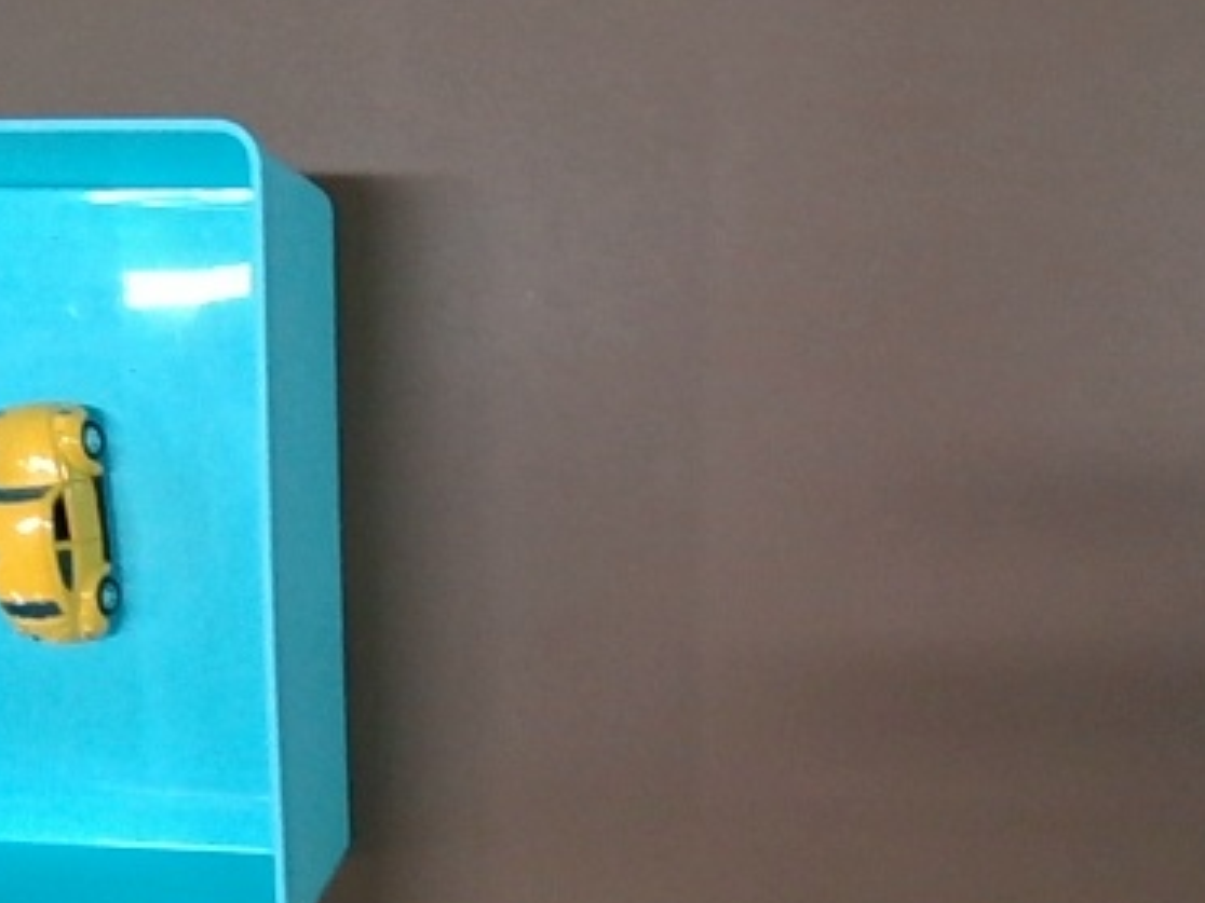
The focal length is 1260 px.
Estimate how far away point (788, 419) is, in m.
0.537
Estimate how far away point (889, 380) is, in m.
0.533
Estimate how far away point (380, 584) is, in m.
0.558
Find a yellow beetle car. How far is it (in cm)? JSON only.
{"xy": [43, 538], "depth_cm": 52.8}
